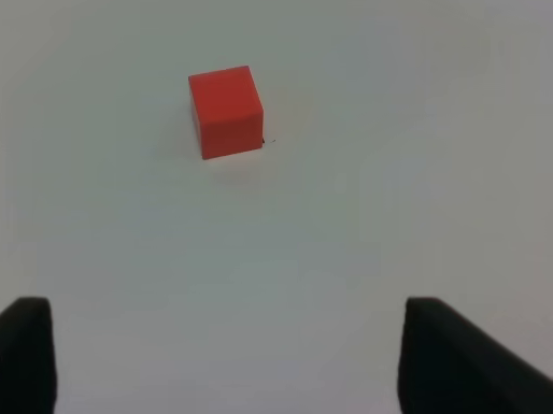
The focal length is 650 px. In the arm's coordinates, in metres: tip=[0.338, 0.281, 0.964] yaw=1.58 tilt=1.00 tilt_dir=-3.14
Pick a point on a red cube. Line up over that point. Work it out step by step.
Red cube: pixel (226, 104)
Going straight down, the gripper lands: below the picture
Offset right in the picture ≈ 0.007 m
Offset up in the picture ≈ 0.211 m
Picture right, in the arm's axes = (cos(yaw), sin(yaw)) = (cos(1.58), sin(1.58)) = (-0.009, 1.000)
Picture up, in the arm's axes = (-sin(yaw), cos(yaw)) = (-1.000, -0.009)
Move = offset right × picture right + offset up × picture up = 0.007 × (-0.009, 1.000) + 0.211 × (-1.000, -0.009) = (-0.211, 0.005) m
Target = tip + move = (0.338, 0.281) + (-0.211, 0.005) = (0.127, 0.286) m
Distance to move = √((-0.211)² + 0.005²) = 0.211 m
Lined up to begin with (within 0.02 m)? 0.211 ≥ 0.02, so no
